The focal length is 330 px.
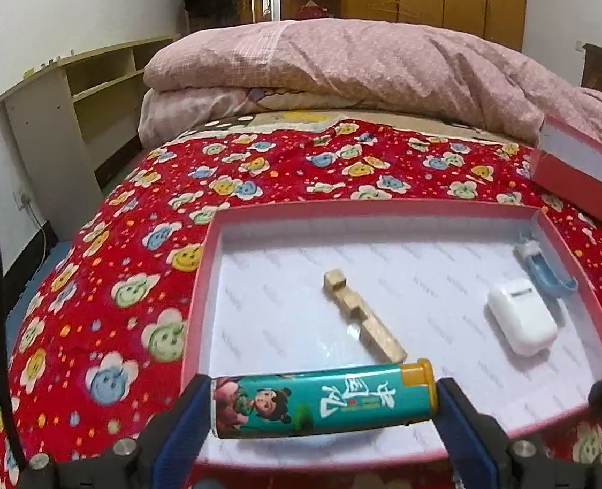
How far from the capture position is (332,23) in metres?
0.691

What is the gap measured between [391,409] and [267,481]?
92 millimetres

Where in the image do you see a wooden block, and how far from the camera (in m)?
(363,315), 0.198 m

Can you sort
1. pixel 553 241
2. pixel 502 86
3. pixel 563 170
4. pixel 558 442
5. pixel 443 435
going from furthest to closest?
pixel 502 86, pixel 563 170, pixel 553 241, pixel 558 442, pixel 443 435

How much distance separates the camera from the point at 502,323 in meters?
0.183

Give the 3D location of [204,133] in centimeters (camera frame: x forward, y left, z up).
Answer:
(52.9, 16.7, 19.5)

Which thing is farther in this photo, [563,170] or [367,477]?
[563,170]

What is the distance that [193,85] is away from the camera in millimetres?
659

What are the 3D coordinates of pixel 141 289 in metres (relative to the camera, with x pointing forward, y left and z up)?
(0.226, 0.121, -0.030)

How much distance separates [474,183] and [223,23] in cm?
287.4

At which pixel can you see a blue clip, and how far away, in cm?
[547, 270], 21.4 cm

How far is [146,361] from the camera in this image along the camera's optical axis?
184 mm

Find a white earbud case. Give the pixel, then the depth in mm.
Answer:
(523, 318), 174 mm

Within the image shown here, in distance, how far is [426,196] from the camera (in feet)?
1.055

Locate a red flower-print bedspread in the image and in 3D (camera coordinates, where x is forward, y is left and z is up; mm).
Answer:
(282, 163), at (388, 22, 98)

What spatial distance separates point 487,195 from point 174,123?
64.0 cm

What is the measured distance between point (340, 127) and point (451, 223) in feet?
0.941

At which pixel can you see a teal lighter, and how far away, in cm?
(322, 404), 9.9 cm

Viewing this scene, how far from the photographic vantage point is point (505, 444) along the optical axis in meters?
0.062

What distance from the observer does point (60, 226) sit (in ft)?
3.881

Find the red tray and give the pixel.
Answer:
(199, 302)

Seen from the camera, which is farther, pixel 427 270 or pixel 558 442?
pixel 427 270

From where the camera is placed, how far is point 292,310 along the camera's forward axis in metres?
0.210
